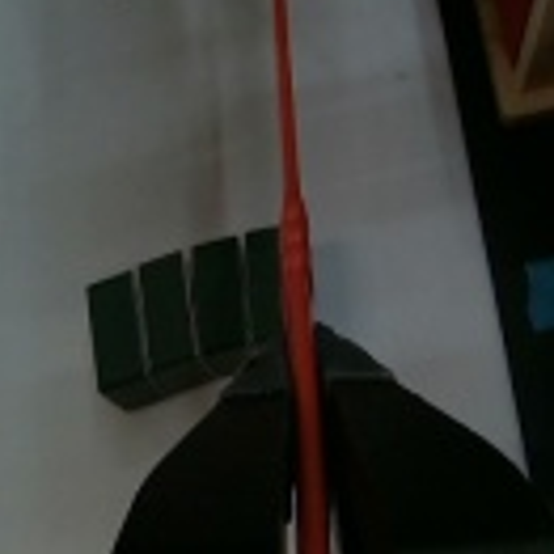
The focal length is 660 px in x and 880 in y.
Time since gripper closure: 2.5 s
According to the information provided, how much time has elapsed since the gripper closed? The time elapsed since the gripper closed is 2.5 s.
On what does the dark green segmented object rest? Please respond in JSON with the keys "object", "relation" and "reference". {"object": "dark green segmented object", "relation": "on", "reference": "white surface"}
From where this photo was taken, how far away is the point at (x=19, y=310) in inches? 12.9
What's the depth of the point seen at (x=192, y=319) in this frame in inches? 10.9
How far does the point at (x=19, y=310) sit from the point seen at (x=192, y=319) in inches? 4.2
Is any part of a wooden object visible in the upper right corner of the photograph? Yes, part of a wooden object is visible in the upper right corner.
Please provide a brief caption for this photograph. Gripper holding a thin red-orange object
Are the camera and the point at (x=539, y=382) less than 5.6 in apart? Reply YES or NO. NO.
